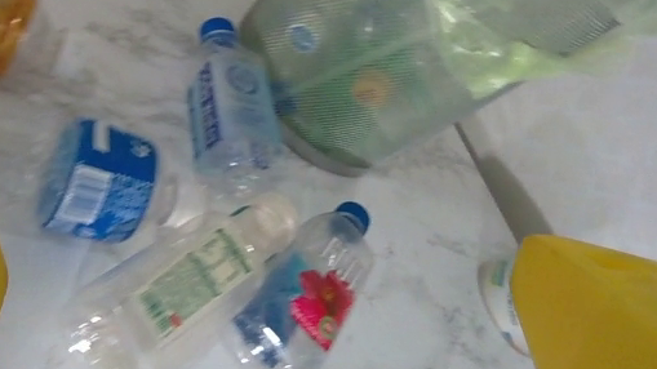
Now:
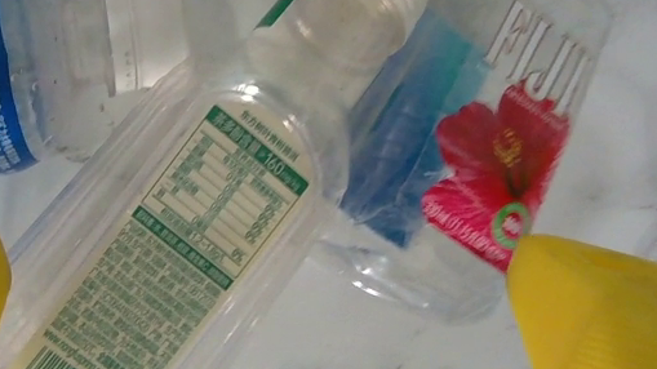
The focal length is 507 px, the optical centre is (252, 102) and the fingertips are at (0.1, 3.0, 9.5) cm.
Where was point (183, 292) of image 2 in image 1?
[202, 289]
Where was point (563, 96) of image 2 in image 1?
[351, 282]
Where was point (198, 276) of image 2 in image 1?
[207, 286]
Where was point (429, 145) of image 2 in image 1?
[295, 281]
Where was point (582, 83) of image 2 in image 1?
[360, 280]
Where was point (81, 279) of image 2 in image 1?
[166, 270]
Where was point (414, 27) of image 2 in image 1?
[292, 241]
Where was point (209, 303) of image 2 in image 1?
[210, 298]
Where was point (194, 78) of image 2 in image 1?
[211, 218]
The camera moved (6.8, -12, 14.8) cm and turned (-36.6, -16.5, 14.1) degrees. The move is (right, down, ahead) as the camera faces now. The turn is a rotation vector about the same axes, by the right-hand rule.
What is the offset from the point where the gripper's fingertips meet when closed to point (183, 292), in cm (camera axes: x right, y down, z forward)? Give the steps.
Same point in image 1: (202, 289)
Lens distortion: small
Corrected for the turn = (202, 289) rotated by (36.6, 16.5, -14.1) degrees = (359, -58)
Shift in y = -58 − 292 = -350 px
Pixels from centre = -58 − 102 = -160 px
Depth = (focal length × move down − pixels from centre × move ahead) ÷ shift = (507 × (-12) − (-160) × 14.8) ÷ (-350) = (-6084 − (-2368)) ÷ (-350) = -3716 ÷ (-350) = 10.6 cm
Right of the camera = (x − centre x) × depth ÷ focal length = (183 − 252) × 10.6 ÷ 507 = -1.4 cm
Down from the camera = (y − centre y) × depth ÷ focal length = (292 − 102) × 10.6 ÷ 507 = 4.0 cm
Offset = (right, down, depth) − fingertips = (-1.4, 4.0, 10.6) − (0.1, 3.0, 9.5) = (-1.5, 1.0, 1.1) cm
Would closing now pinch that exact spot? maybe
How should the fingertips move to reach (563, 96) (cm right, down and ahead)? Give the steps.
Same point in image 1: (351, 282)
Lens distortion: small
Corrected for the turn = (351, 282) rotated by (36.6, 16.5, -14.1) degrees = (524, -106)
Shift in y = -106 − 96 = -202 px
Pixels from centre = -106 − 102 = -208 px
Depth = (focal length × move down − pixels from centre × move ahead) ÷ shift = (507 × (-12) − (-208) × 14.8) ÷ (-202) = (-6084 − (-3078.4)) ÷ (-202) = -3005.6 ÷ (-202) = 14.9 cm
Right of the camera = (x − centre x) × depth ÷ focal length = (563 − 252) × 14.9 ÷ 507 = 9.1 cm
Down from the camera = (y − centre y) × depth ÷ focal length = (96 − 102) × 14.9 ÷ 507 = -0.2 cm
Offset = (right, down, depth) − fingertips = (9.1, -0.2, 14.9) − (0.1, 3.0, 9.5) = (9.0, -3.2, 5.4) cm
Would closing now pinch that exact spot? no
